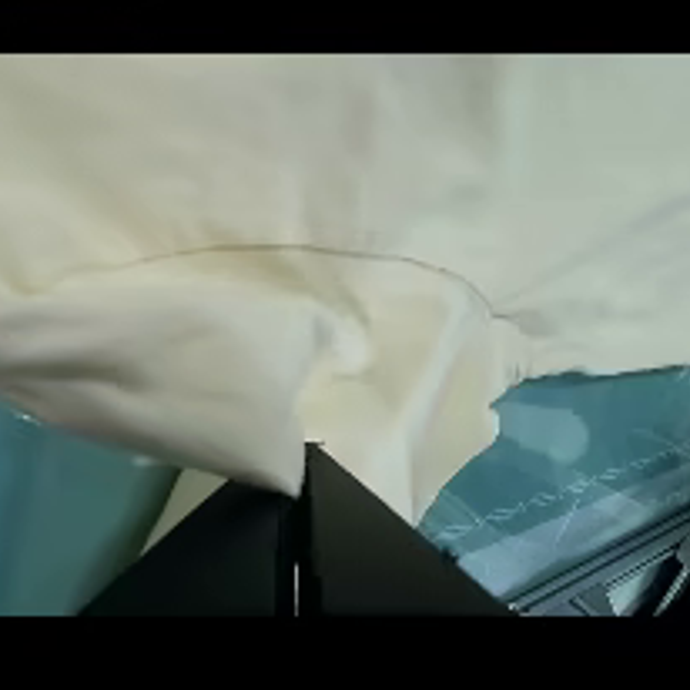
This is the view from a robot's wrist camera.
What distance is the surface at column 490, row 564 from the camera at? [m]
Approximately 0.385 m.

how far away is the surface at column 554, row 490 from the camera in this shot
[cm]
It's roughly 39.2 cm from the lens.

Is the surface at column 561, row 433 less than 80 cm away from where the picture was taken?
yes

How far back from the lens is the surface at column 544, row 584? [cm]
45.3 cm from the camera.

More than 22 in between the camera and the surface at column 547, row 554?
no

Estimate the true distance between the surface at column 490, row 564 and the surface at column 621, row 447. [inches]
That's roughly 3.9 in.

